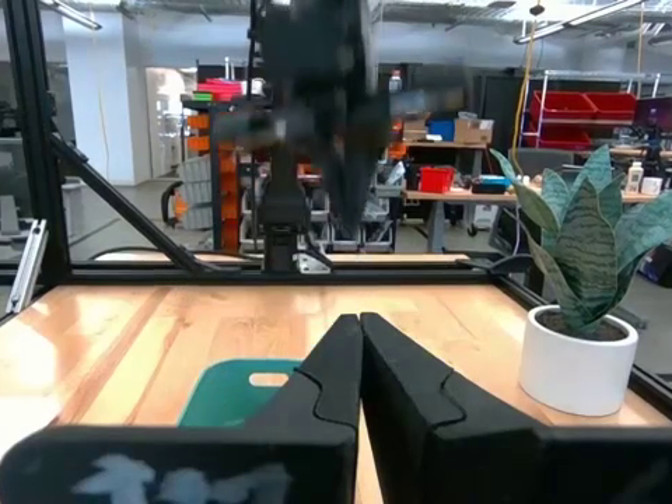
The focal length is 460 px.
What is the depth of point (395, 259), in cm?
84.3
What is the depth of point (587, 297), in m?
0.405
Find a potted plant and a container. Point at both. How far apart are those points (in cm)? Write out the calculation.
Potted plant: pixel (598, 238), depth ≈ 36.7 cm
Container: pixel (437, 177), depth ≈ 232.2 cm
Difference in the image plane ≈ 55.4 cm
Depth difference = 232.2 - 36.7 = 195.5 cm
Distance = √(difference in the image plane² + depth difference²) = √(55.4² + 195.5²) = 203.2 cm
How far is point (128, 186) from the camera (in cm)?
498.1
